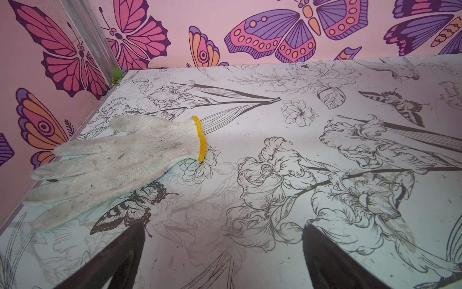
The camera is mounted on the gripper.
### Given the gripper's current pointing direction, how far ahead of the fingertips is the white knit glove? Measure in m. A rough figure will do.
0.12 m

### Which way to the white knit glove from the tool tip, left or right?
left

